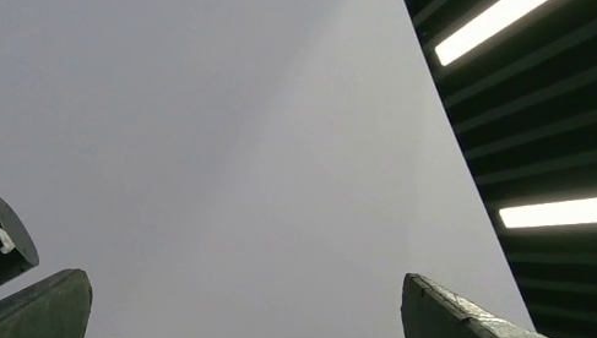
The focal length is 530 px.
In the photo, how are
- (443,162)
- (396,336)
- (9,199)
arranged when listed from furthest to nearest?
(443,162) → (396,336) → (9,199)

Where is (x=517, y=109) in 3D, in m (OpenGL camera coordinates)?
(0.928, 0.247, -2.353)

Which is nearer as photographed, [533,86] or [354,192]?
[354,192]

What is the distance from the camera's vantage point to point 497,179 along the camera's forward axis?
2.630 metres

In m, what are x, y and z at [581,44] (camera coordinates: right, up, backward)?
(0.998, 0.435, -1.989)

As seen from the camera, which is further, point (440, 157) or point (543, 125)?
point (543, 125)

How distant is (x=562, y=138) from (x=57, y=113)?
203.1 cm

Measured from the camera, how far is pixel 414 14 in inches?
109.24

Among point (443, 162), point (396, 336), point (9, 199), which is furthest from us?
point (443, 162)

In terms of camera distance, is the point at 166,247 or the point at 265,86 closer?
the point at 166,247

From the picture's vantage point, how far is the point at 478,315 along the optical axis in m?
0.106

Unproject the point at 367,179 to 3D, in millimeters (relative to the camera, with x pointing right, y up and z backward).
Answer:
(104, -18, -831)

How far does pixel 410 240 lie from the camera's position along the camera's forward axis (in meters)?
0.832

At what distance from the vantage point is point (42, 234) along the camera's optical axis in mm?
693

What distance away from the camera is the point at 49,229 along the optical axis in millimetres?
696

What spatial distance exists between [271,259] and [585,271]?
6.719ft

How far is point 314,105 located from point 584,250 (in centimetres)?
193.7

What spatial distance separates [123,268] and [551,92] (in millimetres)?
1946

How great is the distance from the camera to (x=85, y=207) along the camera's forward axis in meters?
0.714

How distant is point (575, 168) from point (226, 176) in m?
1.873

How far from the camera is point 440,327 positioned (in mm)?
115

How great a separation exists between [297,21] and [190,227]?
358mm

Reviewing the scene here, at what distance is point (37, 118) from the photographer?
0.720 metres
